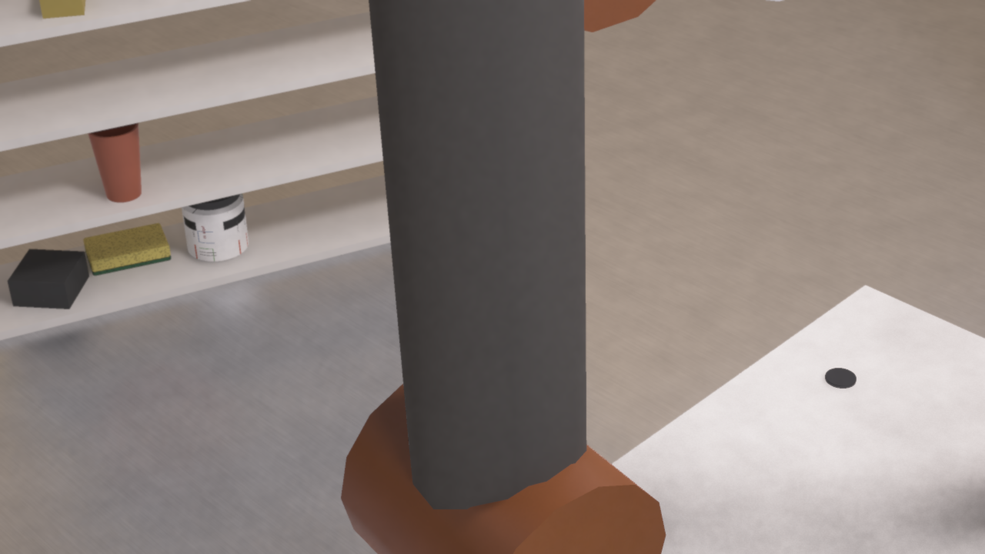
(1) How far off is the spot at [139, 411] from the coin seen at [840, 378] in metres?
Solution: 1.25 m
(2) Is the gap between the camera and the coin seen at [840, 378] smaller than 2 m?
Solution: yes
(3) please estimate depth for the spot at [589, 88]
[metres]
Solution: 2.72 m
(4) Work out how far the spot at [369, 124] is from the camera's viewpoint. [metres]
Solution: 2.28 m
